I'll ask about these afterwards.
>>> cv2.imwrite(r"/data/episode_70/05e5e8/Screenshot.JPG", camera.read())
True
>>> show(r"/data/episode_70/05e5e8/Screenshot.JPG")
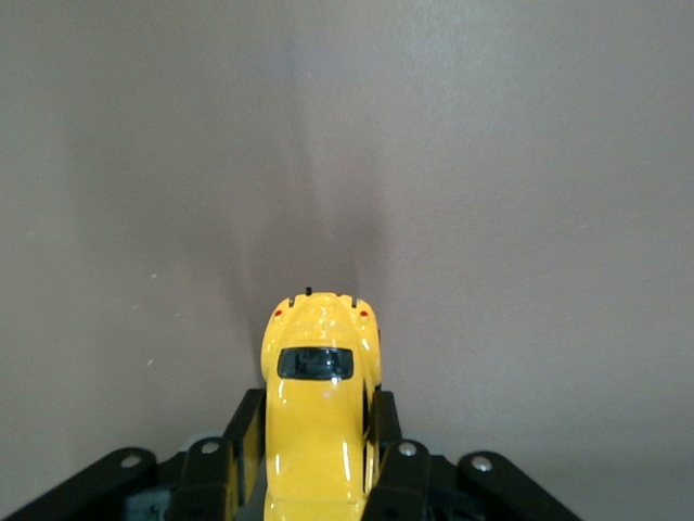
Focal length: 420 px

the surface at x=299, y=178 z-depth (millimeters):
188
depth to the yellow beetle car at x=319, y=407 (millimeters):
138
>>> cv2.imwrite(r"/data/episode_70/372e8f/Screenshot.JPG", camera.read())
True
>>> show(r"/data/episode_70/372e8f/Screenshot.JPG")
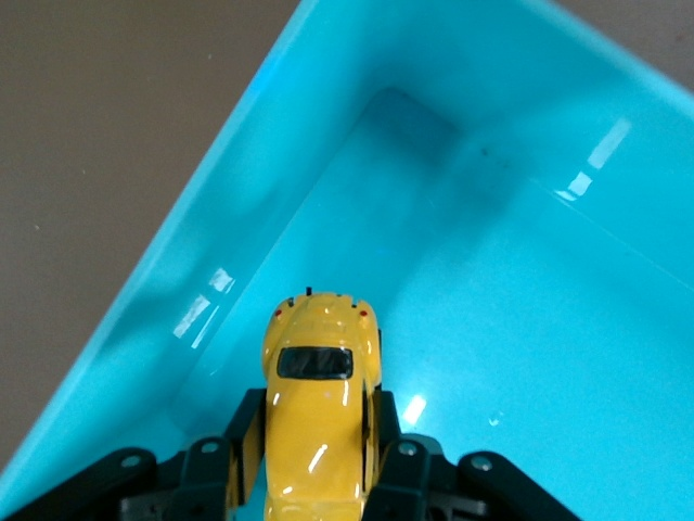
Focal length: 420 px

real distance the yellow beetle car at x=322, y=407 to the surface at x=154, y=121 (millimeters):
185
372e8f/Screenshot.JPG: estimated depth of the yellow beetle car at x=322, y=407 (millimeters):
133
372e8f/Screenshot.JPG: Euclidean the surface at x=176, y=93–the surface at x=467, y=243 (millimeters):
176
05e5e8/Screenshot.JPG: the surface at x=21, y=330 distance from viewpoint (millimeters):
199
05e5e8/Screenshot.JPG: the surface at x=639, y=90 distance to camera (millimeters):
180
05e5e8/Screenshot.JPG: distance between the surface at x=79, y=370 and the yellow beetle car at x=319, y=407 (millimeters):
135
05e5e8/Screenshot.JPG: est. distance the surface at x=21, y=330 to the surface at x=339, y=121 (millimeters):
181
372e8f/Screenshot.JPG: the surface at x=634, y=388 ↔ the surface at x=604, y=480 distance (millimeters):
52
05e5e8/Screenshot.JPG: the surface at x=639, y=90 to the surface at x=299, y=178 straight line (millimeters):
153
